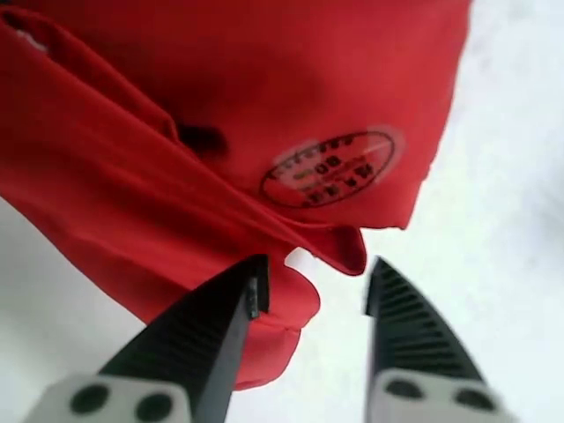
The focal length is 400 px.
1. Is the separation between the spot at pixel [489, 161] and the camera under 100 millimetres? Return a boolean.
False
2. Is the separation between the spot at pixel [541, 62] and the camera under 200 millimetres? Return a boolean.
True
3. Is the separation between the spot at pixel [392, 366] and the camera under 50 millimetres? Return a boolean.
False
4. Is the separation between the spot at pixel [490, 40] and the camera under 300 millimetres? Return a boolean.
True
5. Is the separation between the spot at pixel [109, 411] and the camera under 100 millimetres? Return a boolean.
True
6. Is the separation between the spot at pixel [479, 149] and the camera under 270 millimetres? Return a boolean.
True
